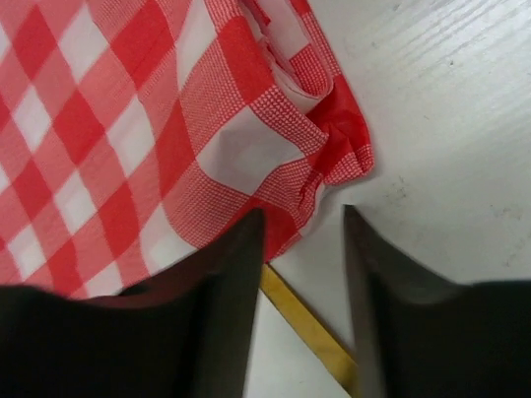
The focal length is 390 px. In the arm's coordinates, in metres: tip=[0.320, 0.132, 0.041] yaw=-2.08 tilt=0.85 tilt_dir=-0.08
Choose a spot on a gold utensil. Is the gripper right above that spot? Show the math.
Gold utensil: pixel (305, 325)
Going straight down, the gripper lands at: (309, 211)
Offset right in the image: about -0.010 m
Offset up in the image: about -0.057 m
Image right, in the arm's axes = (cos(yaw), sin(yaw)) = (cos(-2.08), sin(-2.08)) = (-0.487, -0.873)
Image up, in the arm's axes = (-sin(yaw), cos(yaw)) = (0.873, -0.487)
Move = offset right * image right + offset up * image up = -0.010 * (-0.487, -0.873) + (-0.057) * (0.873, -0.487) = (-0.045, 0.036) m
New position = tip + move = (0.320, 0.132) + (-0.045, 0.036) = (0.275, 0.168) m
Length of the move = sqrt((-0.045)^2 + 0.036^2) = 0.058 m
Lined up (within 0.02 m)? 0.058 >= 0.02, so no
